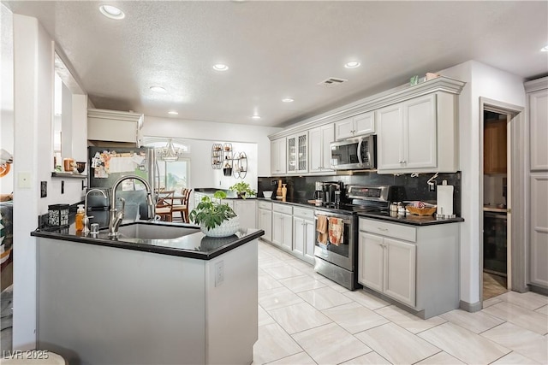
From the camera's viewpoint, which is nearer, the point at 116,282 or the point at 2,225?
the point at 116,282

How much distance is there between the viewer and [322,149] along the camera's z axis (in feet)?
14.6

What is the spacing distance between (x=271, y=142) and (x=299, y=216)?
2225 mm

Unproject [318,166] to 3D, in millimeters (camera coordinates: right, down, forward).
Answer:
(732, -265, 4551)

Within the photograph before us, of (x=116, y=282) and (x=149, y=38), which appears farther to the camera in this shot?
(x=149, y=38)

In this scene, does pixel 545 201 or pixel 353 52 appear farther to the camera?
pixel 545 201

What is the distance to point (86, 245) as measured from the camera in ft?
5.82

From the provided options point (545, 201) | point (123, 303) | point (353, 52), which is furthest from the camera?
point (545, 201)

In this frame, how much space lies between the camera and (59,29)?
2184 millimetres

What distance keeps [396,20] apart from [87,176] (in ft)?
12.4

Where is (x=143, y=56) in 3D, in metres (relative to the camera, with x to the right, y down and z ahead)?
(-1.24, -1.19, 2.65)

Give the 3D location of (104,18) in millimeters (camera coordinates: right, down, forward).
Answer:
(-1226, -1191, 2025)

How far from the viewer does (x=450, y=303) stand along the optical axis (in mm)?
2771

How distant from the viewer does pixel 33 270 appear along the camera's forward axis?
1975 mm

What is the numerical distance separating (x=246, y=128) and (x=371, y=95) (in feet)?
9.09

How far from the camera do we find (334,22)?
6.79ft

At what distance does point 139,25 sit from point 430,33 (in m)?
2.27

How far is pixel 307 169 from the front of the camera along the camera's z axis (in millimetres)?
4828

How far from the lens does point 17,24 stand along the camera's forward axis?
202cm

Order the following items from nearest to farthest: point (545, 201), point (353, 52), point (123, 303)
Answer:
point (123, 303) < point (353, 52) < point (545, 201)

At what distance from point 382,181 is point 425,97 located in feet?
4.12

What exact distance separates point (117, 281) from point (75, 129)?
2.77 m

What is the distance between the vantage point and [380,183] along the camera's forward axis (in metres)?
3.79
